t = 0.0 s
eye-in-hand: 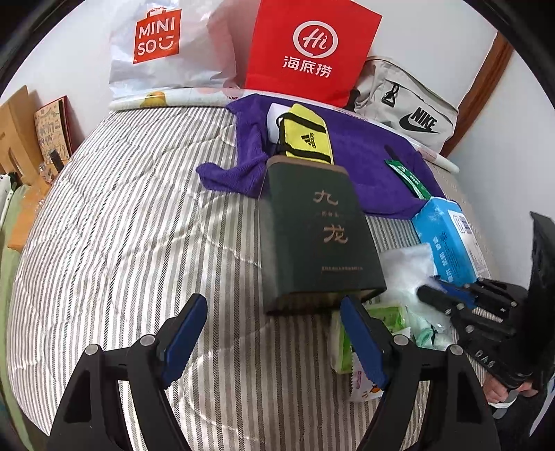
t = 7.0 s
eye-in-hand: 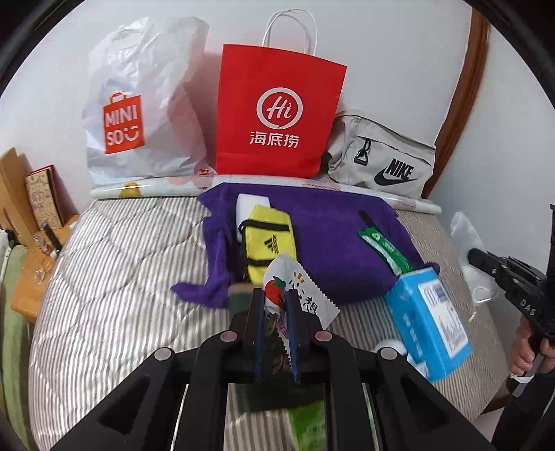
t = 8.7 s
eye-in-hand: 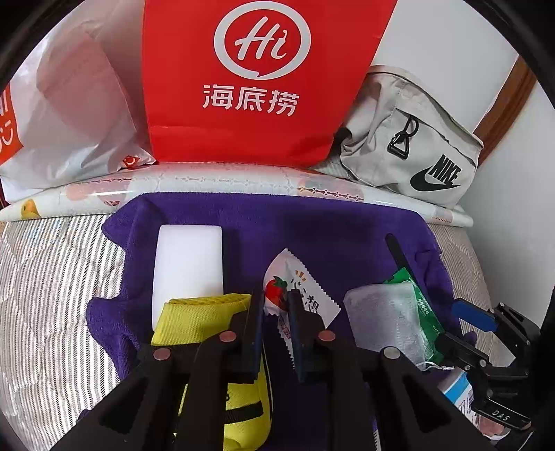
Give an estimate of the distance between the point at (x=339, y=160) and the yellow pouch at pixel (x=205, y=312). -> approx. 11.6 inches
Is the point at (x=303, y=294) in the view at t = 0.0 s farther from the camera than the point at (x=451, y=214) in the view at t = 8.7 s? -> no
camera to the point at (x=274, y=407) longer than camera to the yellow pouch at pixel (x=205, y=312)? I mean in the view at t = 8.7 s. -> yes
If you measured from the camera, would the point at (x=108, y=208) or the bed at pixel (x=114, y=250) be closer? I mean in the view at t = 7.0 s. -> the bed at pixel (x=114, y=250)
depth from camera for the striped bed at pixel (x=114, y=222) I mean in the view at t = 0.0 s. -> approx. 6.8 inches
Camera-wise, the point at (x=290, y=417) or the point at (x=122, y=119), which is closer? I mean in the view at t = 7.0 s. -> the point at (x=290, y=417)
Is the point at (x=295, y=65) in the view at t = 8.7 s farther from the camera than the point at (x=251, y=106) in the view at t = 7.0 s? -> no
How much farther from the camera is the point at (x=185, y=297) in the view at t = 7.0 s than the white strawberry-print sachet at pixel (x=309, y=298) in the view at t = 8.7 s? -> 3.0 inches
